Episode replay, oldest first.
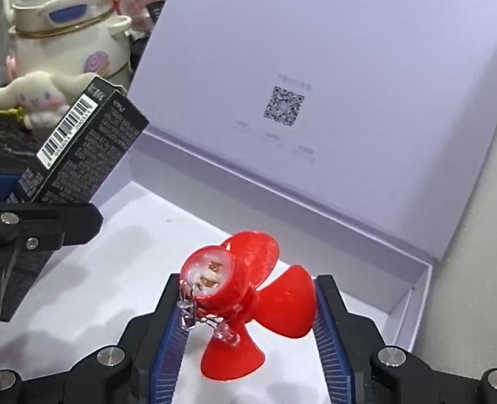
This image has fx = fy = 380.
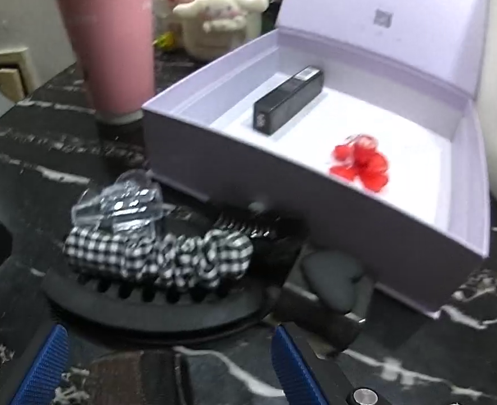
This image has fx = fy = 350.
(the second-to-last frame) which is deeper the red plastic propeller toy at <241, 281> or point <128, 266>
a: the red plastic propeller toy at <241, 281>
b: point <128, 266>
b
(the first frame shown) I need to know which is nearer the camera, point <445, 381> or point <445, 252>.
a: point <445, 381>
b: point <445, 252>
a
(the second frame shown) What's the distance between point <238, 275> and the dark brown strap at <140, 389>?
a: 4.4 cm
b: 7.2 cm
b
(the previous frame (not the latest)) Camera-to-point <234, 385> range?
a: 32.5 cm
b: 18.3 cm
b
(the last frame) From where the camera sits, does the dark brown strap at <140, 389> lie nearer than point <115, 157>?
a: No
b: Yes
b
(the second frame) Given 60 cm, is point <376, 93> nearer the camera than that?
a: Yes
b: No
a
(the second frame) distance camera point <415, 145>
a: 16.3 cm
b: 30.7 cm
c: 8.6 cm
b
